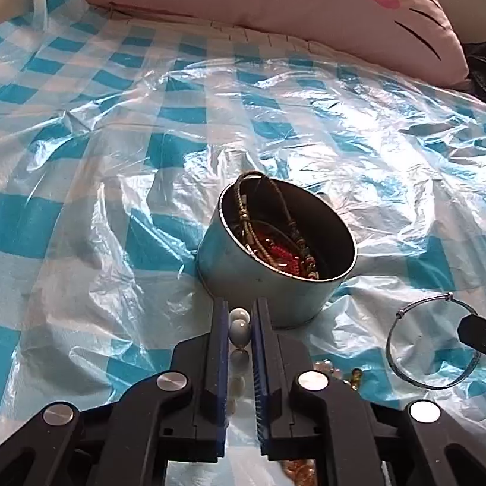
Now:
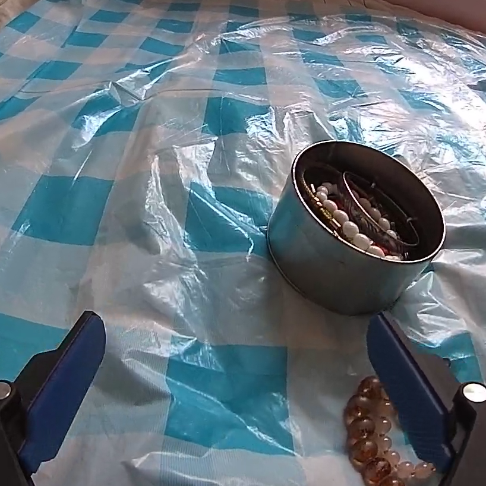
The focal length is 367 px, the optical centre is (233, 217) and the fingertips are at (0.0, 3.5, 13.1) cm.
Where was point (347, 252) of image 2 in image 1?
[263, 271]
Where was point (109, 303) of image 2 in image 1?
[57, 309]
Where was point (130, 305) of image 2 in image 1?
[76, 311]
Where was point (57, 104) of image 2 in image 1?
[15, 127]
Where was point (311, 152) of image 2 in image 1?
[239, 185]
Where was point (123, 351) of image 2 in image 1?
[69, 348]
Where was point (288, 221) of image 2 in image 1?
[214, 245]
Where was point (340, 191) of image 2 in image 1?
[262, 221]
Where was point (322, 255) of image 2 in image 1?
[242, 274]
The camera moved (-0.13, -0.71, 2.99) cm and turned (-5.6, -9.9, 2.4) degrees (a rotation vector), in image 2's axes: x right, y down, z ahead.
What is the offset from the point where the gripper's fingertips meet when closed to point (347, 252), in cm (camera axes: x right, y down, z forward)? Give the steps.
Match in image 1: (263, 271)
Lens distortion: small
Corrected for the turn = (263, 271) rotated by (5.6, 9.9, -2.4) degrees = (329, 233)
Shift in y = 233 − 252 = -19 px
Pixels from centre = 233 − 217 = 16 px
Depth = (focal length × move down − pixels from centre × move ahead) / shift = (367 × (-0.71) − 16 × 2.99) / (-19) = (-260.57 − 47.84) / (-19) = -308.41 / (-19) = 16.2 cm
Right of the camera ≈ 5.3 cm
Down from the camera ≈ 1.6 cm
Offset = (right, down, depth) − fingertips = (5.3, 1.6, 16.2) − (0.0, 3.5, 13.1) = (5.3, -1.9, 3.1) cm
Would the fingertips close on that exact spot? no
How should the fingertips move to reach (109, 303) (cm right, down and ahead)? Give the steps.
Match in image 1: (57, 309)
Lens distortion: too large to triangulate
Depth ≈ 16.6 cm
Right of the camera ≈ -6.0 cm
Down from the camera ≈ 4.1 cm
Offset = (right, down, depth) − fingertips = (-6.0, 4.1, 16.6) − (0.0, 3.5, 13.1) = (-6.0, 0.6, 3.5) cm
Would the fingertips close on that exact spot? no
